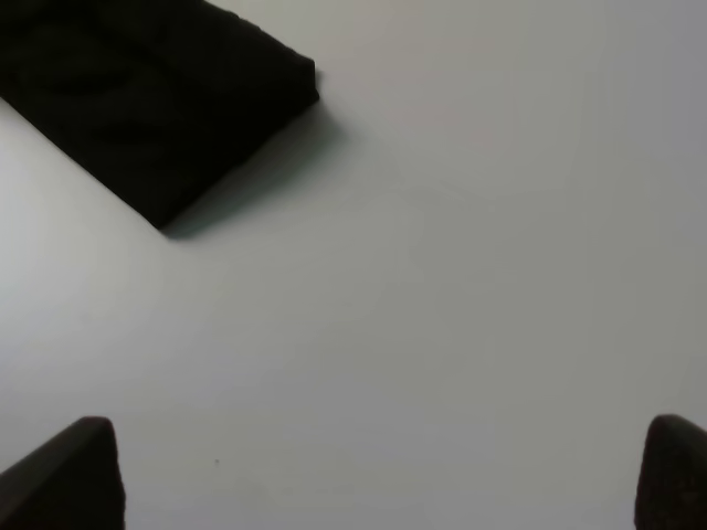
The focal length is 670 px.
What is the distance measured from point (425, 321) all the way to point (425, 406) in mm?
54

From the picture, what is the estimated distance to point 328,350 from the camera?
0.402m

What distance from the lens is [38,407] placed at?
0.393 metres

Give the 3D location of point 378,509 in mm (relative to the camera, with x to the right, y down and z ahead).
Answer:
(12, 130, 363)

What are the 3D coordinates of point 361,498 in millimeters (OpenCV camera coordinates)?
(3, 125, 366)

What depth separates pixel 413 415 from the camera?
383 mm

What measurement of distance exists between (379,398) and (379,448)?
28 mm

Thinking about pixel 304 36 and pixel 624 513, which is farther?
pixel 304 36

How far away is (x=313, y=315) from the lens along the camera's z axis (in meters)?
0.414

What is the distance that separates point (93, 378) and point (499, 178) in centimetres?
29.2

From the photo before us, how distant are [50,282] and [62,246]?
25mm

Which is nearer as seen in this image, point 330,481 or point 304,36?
point 330,481

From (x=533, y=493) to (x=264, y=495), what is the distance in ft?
0.473

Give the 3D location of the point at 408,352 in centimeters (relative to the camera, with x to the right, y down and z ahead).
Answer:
(3.1, 5.1, 40.1)

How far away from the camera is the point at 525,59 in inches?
20.36

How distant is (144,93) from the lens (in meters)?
0.470

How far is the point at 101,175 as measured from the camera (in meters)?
0.455

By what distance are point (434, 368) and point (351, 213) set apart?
0.396 ft

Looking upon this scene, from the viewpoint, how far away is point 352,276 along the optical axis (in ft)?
1.401

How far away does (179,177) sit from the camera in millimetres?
454
